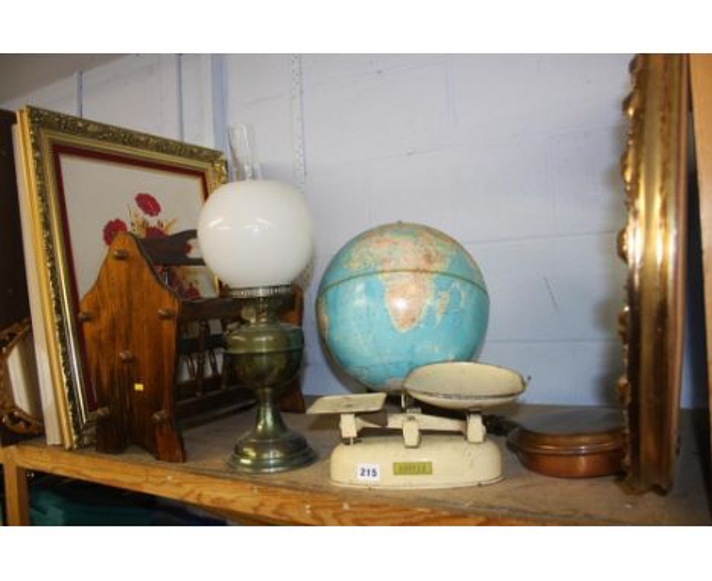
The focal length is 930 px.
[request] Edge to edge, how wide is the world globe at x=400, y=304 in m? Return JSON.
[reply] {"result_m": 0.30}
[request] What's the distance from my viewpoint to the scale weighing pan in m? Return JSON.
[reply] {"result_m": 1.48}
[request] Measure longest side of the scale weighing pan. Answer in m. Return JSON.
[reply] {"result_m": 0.19}
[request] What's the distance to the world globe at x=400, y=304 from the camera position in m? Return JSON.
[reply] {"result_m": 1.61}
